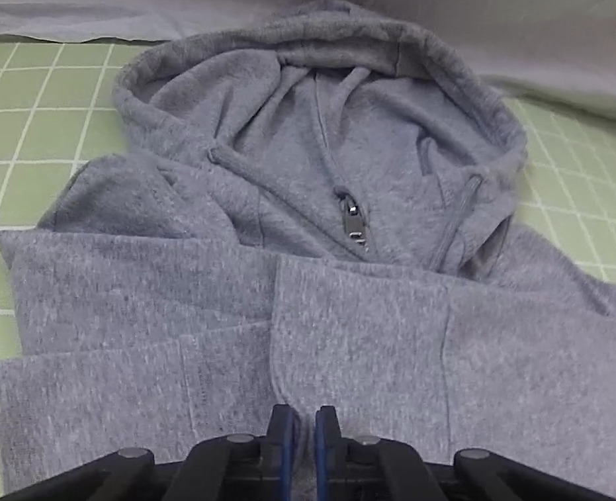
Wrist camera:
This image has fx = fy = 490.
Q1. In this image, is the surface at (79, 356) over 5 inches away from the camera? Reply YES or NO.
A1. YES

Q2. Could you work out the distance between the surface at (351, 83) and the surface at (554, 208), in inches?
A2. About 6.8 inches

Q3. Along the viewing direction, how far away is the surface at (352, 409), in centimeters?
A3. About 17.9 centimeters

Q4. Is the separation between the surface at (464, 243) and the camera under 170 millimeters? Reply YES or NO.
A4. NO

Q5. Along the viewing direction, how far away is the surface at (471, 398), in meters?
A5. About 0.199 meters

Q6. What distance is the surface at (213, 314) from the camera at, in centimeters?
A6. About 19.7 centimeters

